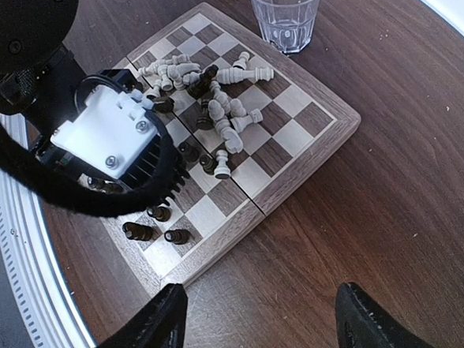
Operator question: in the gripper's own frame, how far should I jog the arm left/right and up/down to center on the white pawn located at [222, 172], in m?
Left: 0.034 m, then down: 0.025 m.
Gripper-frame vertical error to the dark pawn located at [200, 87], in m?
Up: 0.042 m.
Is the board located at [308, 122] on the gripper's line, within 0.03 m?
Nope.
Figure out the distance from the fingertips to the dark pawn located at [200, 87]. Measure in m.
0.237 m.
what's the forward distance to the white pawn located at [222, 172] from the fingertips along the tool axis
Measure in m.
0.157 m.
